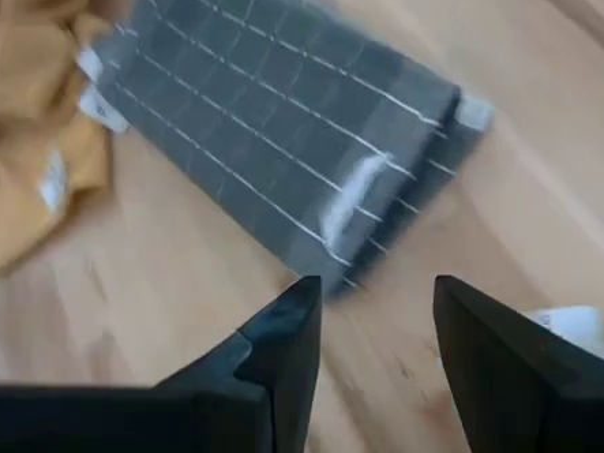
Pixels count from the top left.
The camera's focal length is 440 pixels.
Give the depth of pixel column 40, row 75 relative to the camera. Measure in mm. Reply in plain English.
Looks like 390 mm.
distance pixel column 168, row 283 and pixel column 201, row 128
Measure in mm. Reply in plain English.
It comes to 117 mm.
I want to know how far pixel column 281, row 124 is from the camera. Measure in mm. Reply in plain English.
Maybe 287 mm.
